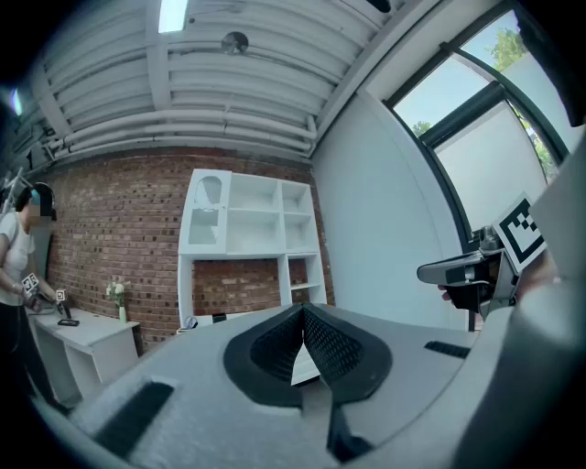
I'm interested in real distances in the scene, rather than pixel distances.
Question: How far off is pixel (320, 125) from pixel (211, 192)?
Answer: Roughly 1.428 m

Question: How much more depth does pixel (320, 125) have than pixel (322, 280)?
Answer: Roughly 0.358 m

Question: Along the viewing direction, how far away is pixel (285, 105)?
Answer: Roughly 1.299 m

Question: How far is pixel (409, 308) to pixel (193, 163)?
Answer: Roughly 2.282 m

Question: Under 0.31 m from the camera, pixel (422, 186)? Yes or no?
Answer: No

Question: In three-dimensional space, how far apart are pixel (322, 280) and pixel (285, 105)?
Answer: Roughly 1.942 m

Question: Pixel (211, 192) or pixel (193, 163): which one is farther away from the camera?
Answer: Pixel (193, 163)

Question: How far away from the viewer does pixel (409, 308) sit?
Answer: Roughly 0.717 m

